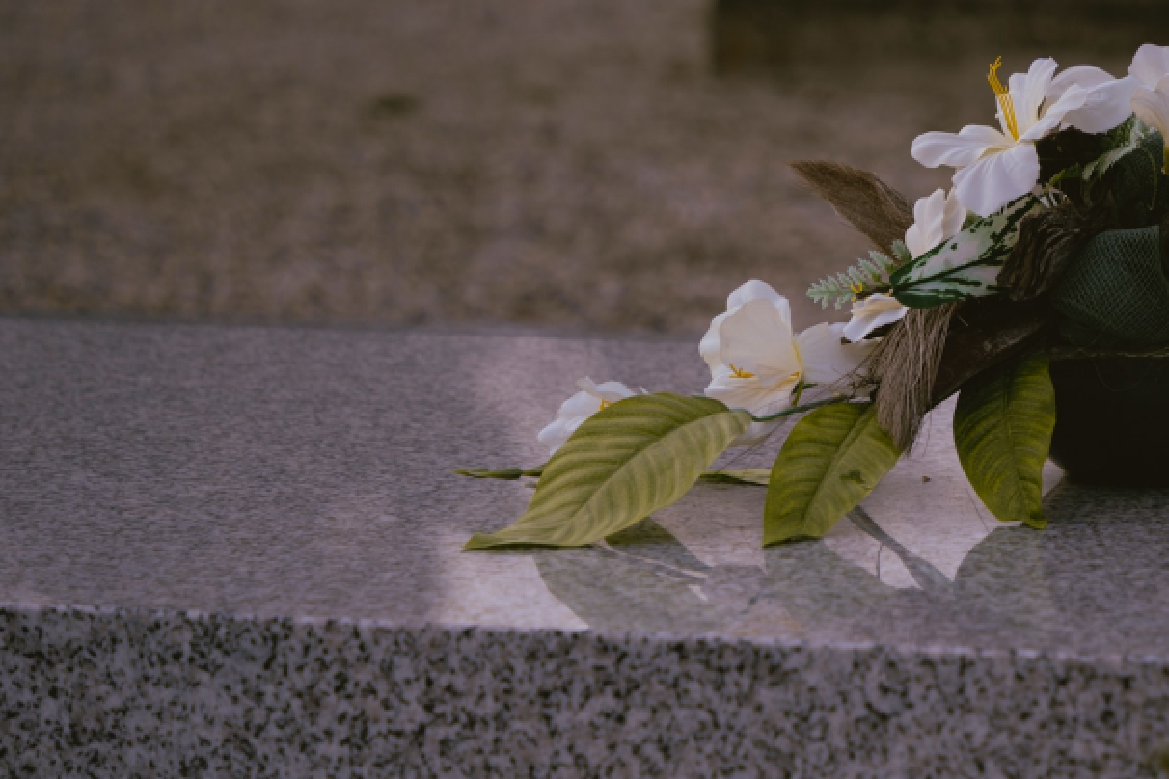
> For this image, determine the depth of the dark green pot seen at (1142, 425). (Unit: m)
1.28 m
> What's the z-distance of the white flower seen at (1021, 130) from the camera (m)?
1.24 m
> Tell me the distance between the camera and the green leaf seen at (620, 469). (Unit: m)
1.24 m
> So how far away from us is the surface at (732, 625) in this picture (m)?
1.14 m
> The surface at (558, 538) — depth (m)?
1.22 m
> Does the surface at (296, 606) fall at a range of less than 0.51 m from the camera? Return a boolean.
False
